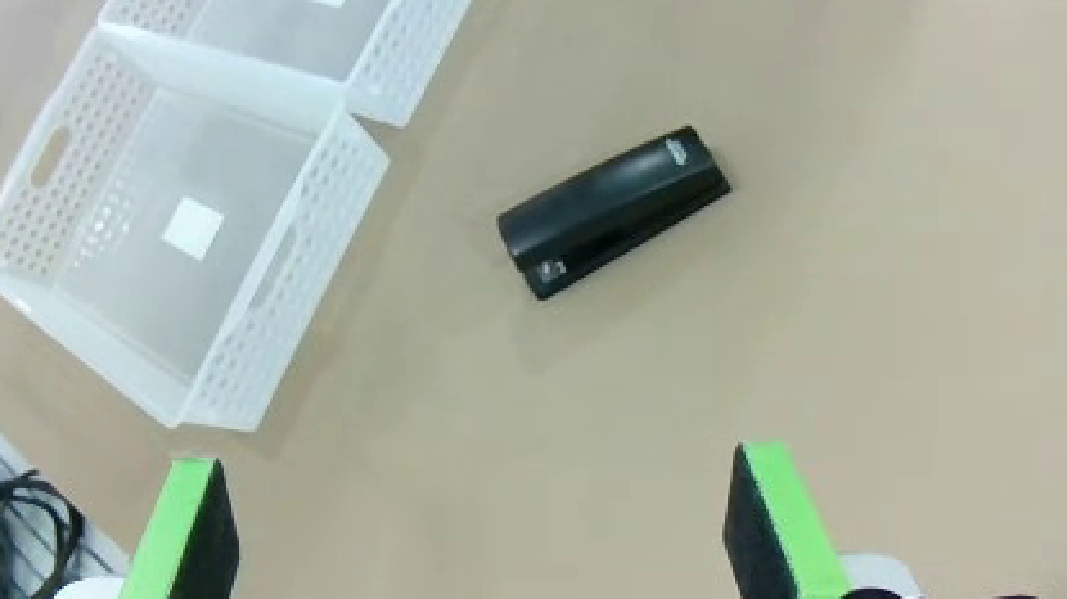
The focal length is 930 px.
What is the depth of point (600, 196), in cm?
45.8
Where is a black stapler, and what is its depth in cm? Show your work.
Location: (600, 214)
Endpoints: (514, 261), (708, 150)
Size in the image = sqrt((708 - 514)^2 + (261 - 150)^2) = 224 px
Real size ≈ 11.2 cm
Depth = focal length * real size / size in the image = 930 * 11.2 / 224 = 46.5 cm
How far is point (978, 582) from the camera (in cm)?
34.5
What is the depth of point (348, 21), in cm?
65.6
